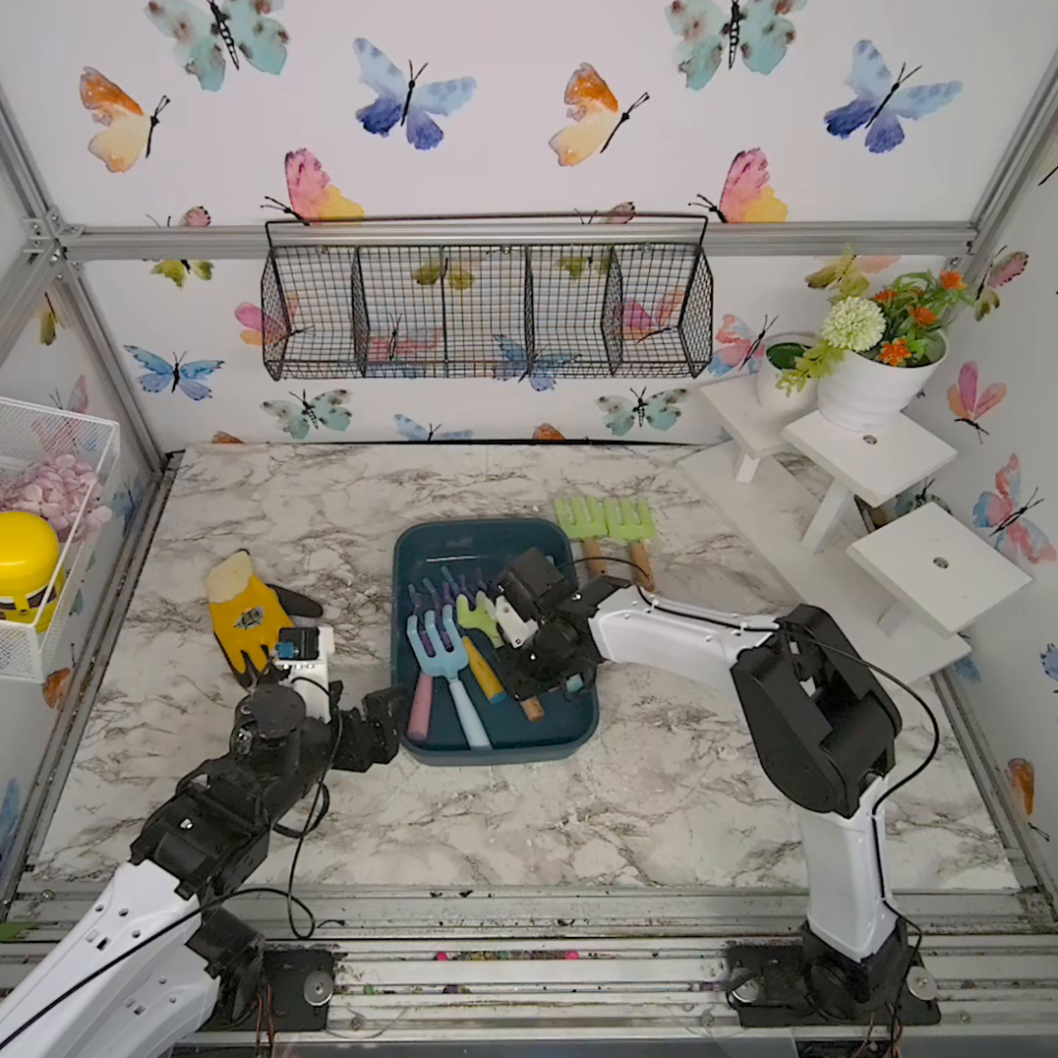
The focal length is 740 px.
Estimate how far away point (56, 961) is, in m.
0.488
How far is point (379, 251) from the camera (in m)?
0.945
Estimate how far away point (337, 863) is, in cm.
83.7
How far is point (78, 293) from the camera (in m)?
0.996
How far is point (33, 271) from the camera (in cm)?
89.9
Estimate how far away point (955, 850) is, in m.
0.844
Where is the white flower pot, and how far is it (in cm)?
(866, 392), 89.4 cm
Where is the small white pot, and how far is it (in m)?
(775, 353), 1.043 m
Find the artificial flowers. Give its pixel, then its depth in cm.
(905, 323), 84.3 cm
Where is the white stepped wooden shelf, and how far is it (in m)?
(897, 587), 0.882 m
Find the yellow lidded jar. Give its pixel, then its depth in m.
(12, 555), 0.645 m
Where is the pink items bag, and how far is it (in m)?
(66, 492), 0.705 m
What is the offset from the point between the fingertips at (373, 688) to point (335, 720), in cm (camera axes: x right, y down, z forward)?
-2.1, 0.7, -10.5
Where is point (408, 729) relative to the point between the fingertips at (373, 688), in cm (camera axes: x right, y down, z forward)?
2.9, 7.3, 11.0
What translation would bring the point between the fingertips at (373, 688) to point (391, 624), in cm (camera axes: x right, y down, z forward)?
0.4, -5.0, 15.3
